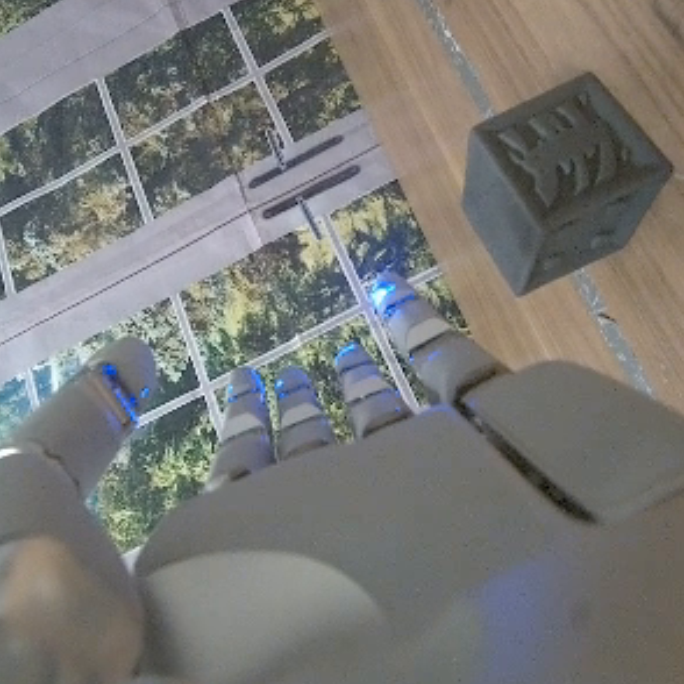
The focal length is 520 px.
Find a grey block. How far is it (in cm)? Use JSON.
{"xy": [568, 168], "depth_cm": 20.1}
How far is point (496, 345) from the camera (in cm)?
47.4
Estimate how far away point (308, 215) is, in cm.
60.6
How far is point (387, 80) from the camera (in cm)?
48.6
